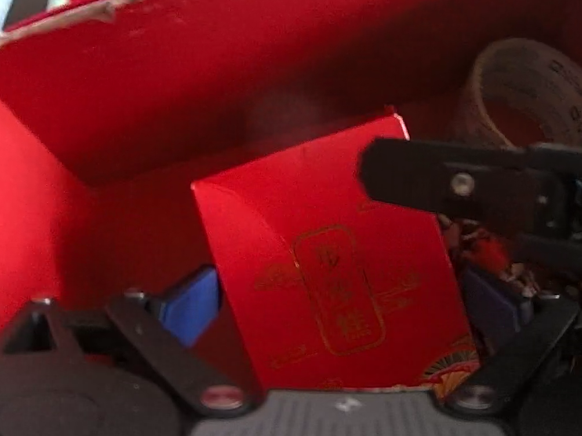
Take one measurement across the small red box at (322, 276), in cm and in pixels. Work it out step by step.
True size ≈ 7.3 cm
Edge pixels: (231, 306), (440, 238)
Apparent size = √((440 − 231)² + (306 − 238)²) = 220 px
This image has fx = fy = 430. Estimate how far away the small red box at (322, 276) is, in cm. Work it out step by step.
Depth = focal length × true size ÷ apparent size = 430 × 7.3 ÷ 220 = 14.3 cm
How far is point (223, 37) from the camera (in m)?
0.16
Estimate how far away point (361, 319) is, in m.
0.14
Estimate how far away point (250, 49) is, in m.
0.17
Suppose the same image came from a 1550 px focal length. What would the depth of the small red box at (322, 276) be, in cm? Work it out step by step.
Depth = focal length × true size ÷ apparent size = 1550 × 7.3 ÷ 220 = 51.4 cm
